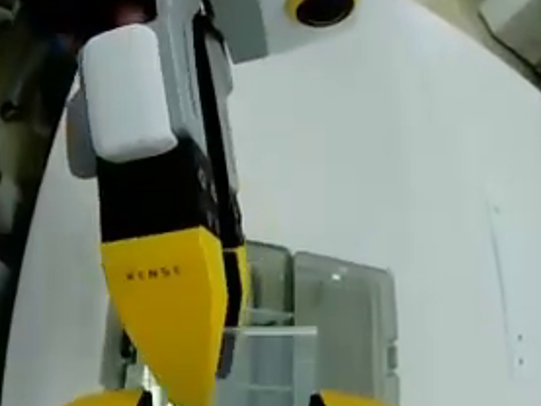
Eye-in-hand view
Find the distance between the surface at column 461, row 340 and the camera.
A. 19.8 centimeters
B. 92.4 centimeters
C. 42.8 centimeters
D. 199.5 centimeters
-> C. 42.8 centimeters
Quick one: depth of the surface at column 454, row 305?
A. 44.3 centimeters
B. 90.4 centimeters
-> A. 44.3 centimeters
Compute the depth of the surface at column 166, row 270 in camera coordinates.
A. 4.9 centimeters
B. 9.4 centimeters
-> B. 9.4 centimeters
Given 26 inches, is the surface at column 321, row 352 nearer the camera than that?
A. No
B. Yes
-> B. Yes
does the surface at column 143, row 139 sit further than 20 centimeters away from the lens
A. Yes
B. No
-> B. No
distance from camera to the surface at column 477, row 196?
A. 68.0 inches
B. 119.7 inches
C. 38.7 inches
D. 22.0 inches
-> D. 22.0 inches
